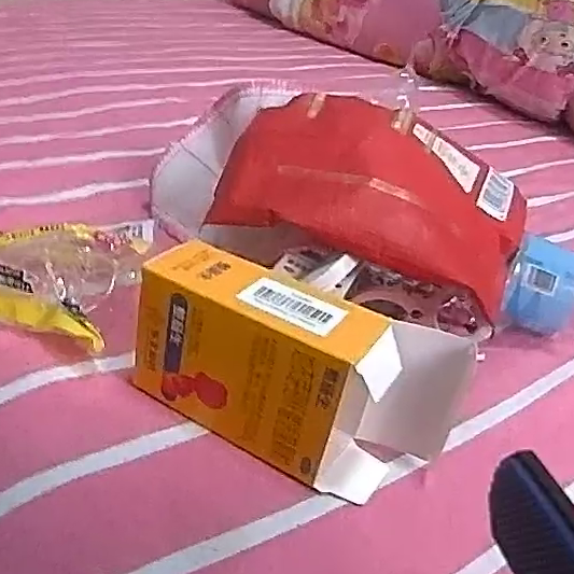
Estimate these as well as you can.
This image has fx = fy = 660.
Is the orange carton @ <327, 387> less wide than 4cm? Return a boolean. False
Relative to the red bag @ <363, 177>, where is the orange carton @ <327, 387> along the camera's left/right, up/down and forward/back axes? Left 3.8cm, down 10.2cm, back 10.2cm
